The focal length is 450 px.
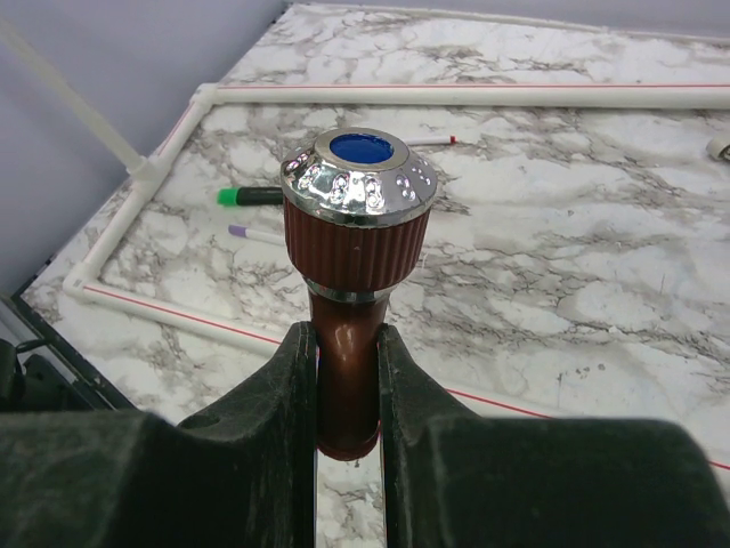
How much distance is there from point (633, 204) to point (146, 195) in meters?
0.647

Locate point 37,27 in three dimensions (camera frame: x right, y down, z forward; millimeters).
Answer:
(-461, -346, 615)

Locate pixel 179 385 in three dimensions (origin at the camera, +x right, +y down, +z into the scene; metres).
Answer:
(-0.213, 0.122, 0.502)

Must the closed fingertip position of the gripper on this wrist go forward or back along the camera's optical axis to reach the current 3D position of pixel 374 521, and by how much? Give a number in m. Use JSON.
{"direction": "forward", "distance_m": 0.228}

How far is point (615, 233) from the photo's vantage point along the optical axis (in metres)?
0.440

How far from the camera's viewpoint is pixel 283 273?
21.12 inches

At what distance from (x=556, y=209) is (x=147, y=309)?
1.616 feet

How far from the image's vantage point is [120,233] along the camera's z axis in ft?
2.127

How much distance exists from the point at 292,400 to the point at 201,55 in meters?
0.889

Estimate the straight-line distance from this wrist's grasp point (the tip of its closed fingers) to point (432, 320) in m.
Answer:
0.311

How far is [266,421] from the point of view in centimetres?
7.6

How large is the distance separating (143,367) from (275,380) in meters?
0.507

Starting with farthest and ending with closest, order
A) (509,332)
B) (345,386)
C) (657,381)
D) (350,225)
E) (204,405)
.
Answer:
(204,405) > (509,332) > (657,381) > (345,386) > (350,225)

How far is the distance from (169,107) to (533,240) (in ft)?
2.248

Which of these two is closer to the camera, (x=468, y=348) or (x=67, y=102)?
(x=468, y=348)

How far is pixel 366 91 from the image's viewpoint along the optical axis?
63.7 cm

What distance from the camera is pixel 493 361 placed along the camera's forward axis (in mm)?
413

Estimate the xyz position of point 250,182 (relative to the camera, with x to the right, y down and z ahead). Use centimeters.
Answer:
(-16.8, -13.6, 63.6)

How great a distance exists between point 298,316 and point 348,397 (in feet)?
1.254

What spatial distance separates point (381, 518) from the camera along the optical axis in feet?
1.234

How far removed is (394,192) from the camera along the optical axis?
0.098 metres

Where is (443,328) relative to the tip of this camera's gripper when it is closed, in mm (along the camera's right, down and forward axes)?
(80, 31, 295)

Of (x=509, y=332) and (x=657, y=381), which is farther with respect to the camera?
(x=509, y=332)

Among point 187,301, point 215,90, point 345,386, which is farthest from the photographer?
point 215,90

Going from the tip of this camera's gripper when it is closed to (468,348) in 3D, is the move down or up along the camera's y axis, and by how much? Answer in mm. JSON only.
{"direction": "down", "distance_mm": 49}

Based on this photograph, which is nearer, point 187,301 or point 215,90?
point 187,301

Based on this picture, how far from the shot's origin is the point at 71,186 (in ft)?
2.363
